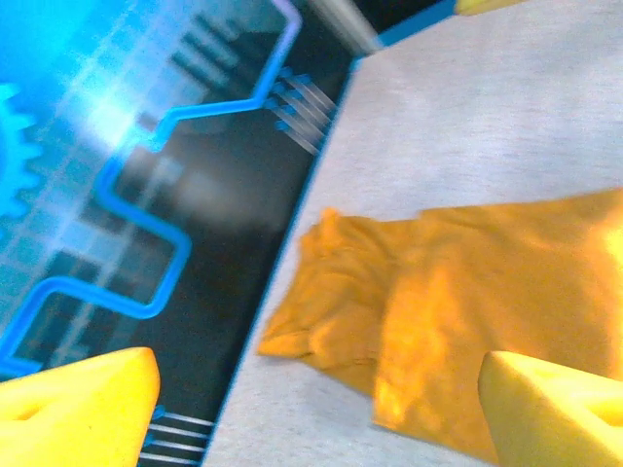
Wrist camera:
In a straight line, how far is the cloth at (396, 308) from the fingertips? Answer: The gap from the gripper tips to the cloth at (396, 308) is around 321 mm.
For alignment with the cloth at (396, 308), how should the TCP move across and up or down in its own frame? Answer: To center the cloth at (396, 308) on the tool axis, the gripper moves 84 mm right and 180 mm down.
